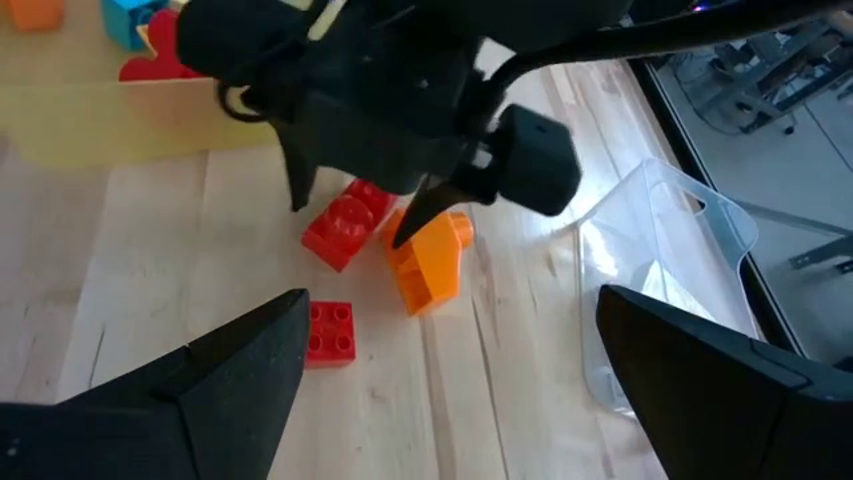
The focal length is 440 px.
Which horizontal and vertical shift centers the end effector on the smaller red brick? The move is 61 mm to the left and 71 mm down.
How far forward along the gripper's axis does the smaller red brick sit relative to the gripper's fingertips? Close to 101 mm.
